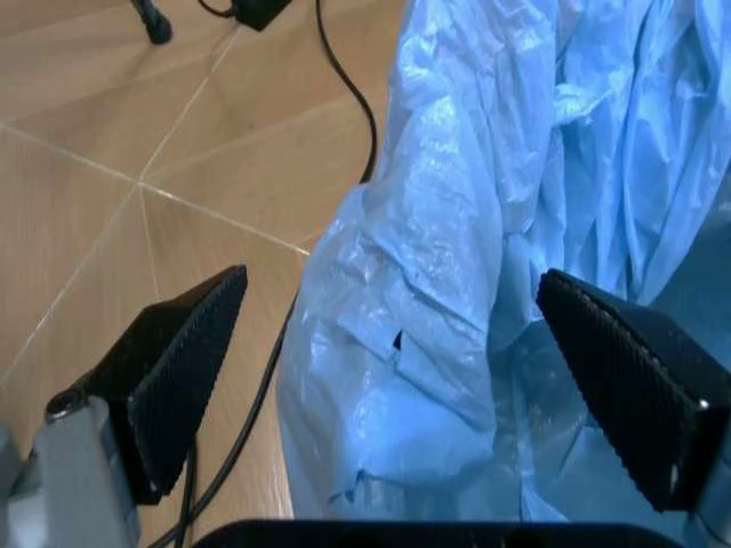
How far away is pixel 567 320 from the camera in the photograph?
0.106 meters

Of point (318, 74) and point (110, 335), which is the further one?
point (318, 74)

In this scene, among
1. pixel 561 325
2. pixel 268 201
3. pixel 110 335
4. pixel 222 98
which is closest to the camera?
pixel 561 325

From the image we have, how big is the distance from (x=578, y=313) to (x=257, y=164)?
0.368m

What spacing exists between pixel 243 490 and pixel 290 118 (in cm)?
30.6

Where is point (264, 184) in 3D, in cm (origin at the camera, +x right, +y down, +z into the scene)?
(-10.8, -7.5, 39.7)

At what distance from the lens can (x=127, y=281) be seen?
348mm

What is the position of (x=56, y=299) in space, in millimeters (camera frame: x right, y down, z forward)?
(-287, 16, 339)

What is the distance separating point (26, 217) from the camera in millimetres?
373

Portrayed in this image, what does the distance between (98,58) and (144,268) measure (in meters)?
0.271

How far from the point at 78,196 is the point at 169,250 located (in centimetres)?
12.1

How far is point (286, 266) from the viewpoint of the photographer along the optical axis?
359 millimetres

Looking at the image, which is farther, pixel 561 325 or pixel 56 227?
pixel 56 227

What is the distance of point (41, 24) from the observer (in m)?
0.496

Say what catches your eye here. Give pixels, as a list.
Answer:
- black cable [355, 91]
- bulging bag [457, 297]

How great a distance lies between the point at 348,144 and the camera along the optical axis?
1.393 feet

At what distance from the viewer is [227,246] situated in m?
0.368

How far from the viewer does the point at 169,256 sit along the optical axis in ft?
1.179
